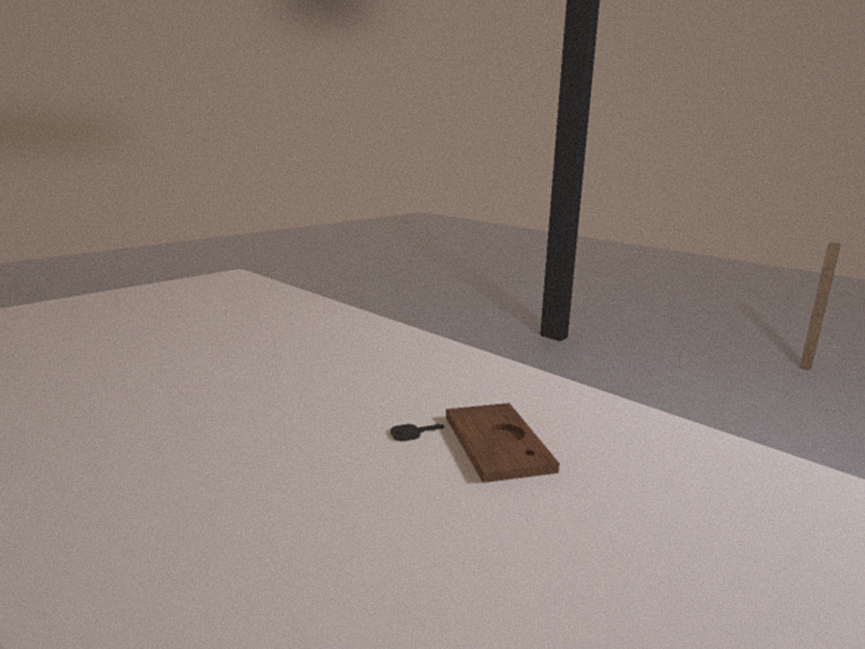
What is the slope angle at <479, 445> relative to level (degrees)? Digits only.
0
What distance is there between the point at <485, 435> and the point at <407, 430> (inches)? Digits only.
2.7
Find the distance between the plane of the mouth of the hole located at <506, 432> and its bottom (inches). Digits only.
0.2
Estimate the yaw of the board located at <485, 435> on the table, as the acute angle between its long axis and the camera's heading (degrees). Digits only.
14
